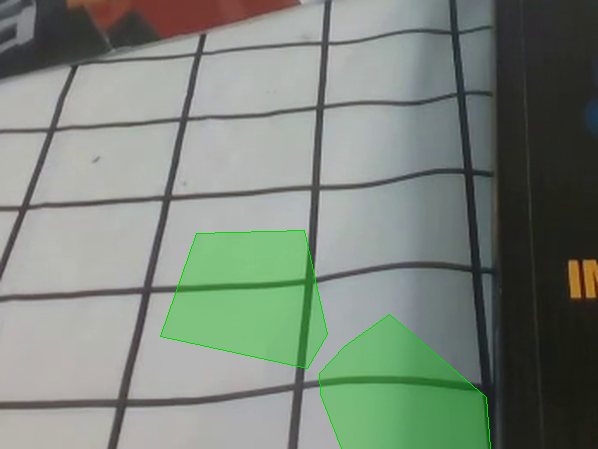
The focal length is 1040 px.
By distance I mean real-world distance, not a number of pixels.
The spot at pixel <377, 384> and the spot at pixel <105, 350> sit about 3.2 in from each other.
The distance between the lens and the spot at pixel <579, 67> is 12.4 in.
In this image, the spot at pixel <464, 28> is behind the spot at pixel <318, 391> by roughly 4.2 in.
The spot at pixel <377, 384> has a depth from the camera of 11.0 in.
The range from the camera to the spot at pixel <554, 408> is 9.2 in.
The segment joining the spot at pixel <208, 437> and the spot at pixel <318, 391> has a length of 1.2 in.
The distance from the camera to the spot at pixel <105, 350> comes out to 12.0 in.
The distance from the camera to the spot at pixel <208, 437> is 10.9 in.
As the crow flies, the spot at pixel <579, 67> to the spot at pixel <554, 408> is 4.8 in.
